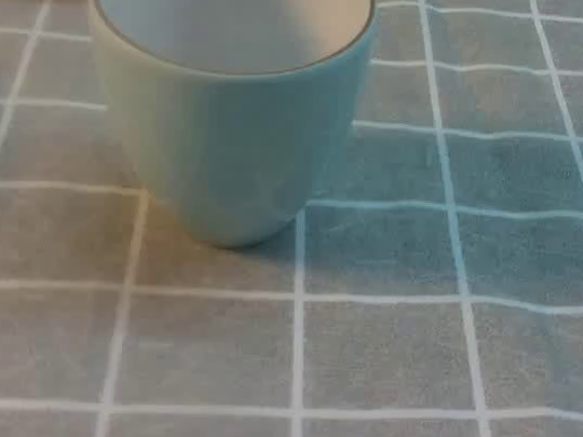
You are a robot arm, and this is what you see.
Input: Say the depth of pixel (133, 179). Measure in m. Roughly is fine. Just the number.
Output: 0.31
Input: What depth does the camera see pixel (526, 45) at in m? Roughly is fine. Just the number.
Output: 0.38
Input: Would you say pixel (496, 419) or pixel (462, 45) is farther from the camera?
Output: pixel (462, 45)
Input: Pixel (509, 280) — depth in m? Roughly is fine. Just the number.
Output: 0.29
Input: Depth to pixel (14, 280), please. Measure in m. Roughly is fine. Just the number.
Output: 0.28
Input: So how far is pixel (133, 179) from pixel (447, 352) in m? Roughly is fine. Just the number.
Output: 0.11
